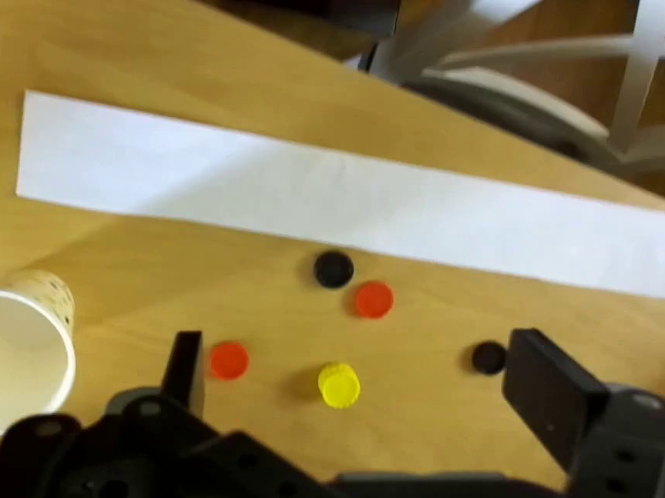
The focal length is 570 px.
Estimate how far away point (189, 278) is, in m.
0.441
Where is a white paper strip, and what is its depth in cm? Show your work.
Location: (115, 160)
Edge pixels: (370, 250), (387, 160)
Apparent size = sqrt((387 - 370)**2 + (250 - 160)**2) = 92 px
Physical size ~ 7.2 cm
Distance = focal length * physical size / apparent size = 570 * 7.2 / 92 = 44.6 cm
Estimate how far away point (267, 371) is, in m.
0.471
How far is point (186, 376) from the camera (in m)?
0.130
